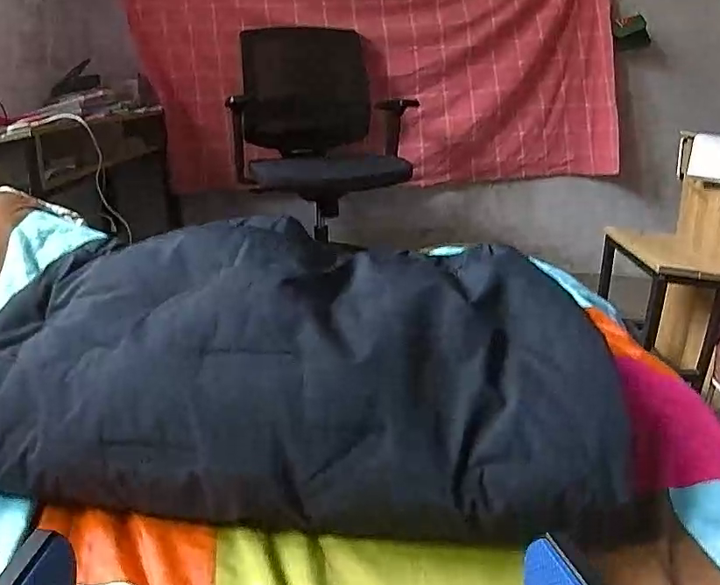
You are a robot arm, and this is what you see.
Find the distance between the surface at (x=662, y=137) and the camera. 202.7 cm.
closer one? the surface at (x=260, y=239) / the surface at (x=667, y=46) The surface at (x=260, y=239).
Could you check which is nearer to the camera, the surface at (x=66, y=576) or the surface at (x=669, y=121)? The surface at (x=66, y=576).
